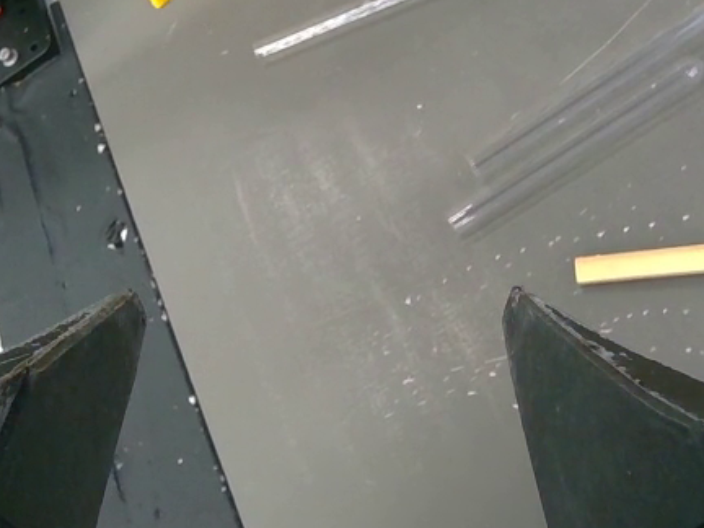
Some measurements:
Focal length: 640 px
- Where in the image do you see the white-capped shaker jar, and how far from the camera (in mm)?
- I don't see the white-capped shaker jar anywhere in the frame.
- Point to the lone tube, then give the depth in mm.
- <372, 8>, 385 millimeters
